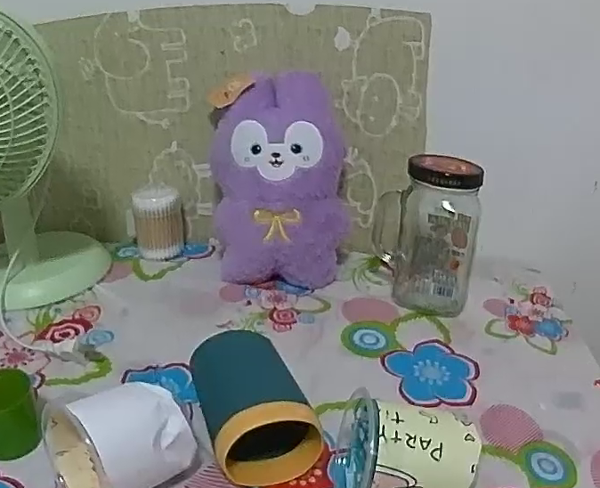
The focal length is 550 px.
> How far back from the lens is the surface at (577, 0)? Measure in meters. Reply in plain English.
0.529 m.
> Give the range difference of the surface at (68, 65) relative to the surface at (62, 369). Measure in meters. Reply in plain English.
Roughly 0.161 m farther from the camera.
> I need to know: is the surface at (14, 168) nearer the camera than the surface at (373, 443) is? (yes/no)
No.
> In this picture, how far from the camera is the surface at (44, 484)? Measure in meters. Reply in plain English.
That's 0.292 m.
